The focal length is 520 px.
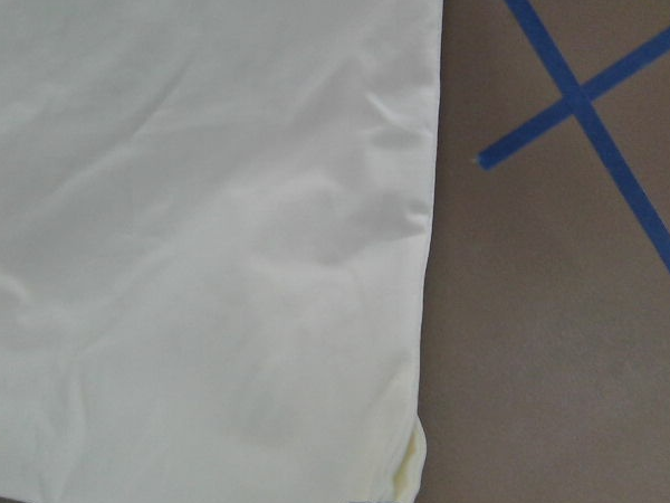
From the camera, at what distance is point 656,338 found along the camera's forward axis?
0.908 ft

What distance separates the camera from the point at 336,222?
0.263 metres

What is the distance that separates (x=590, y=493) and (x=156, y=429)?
0.778 ft

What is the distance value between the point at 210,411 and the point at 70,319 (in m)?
0.085

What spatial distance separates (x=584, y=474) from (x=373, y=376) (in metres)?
0.133

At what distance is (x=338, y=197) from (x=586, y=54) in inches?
5.67

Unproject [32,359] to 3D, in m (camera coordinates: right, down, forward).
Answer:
(-0.154, 0.055, 0.262)

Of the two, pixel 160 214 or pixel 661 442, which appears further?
pixel 661 442

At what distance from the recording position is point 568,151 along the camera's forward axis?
26.5 cm

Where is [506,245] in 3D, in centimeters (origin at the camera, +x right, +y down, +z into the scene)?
(8.9, -0.3, 26.8)

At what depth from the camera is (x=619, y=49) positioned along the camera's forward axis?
0.859ft

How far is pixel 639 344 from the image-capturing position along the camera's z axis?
0.907ft

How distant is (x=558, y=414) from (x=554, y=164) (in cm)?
13.3

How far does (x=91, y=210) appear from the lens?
257 mm

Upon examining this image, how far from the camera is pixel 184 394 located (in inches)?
10.52

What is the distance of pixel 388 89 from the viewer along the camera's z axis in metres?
0.259

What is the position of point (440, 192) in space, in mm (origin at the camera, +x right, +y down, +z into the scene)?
(54, -30, 264)

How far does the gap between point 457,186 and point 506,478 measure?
16.1cm

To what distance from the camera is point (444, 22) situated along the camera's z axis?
257 millimetres
